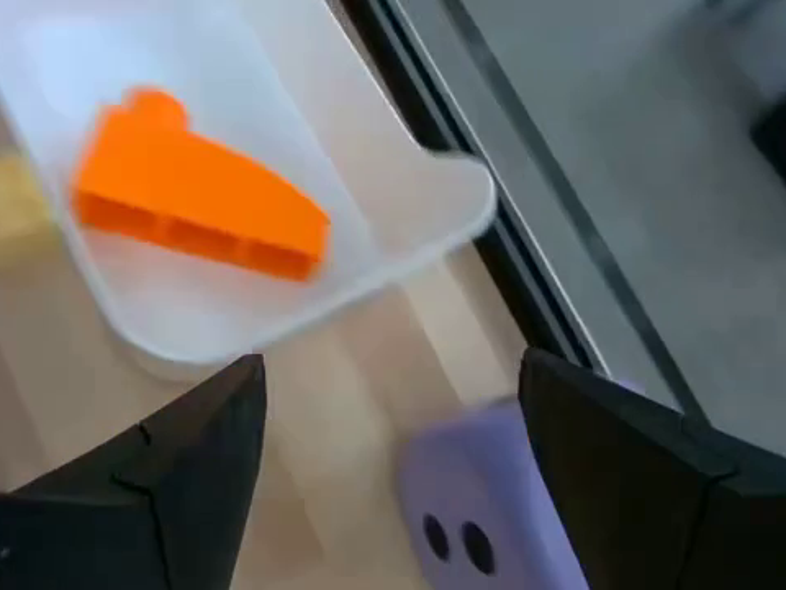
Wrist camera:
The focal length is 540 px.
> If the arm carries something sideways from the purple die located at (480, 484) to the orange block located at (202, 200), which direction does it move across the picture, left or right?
left
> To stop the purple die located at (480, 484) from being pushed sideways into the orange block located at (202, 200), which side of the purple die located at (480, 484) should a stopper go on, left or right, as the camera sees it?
left
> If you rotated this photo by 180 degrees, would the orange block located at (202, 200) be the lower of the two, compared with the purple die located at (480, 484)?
yes
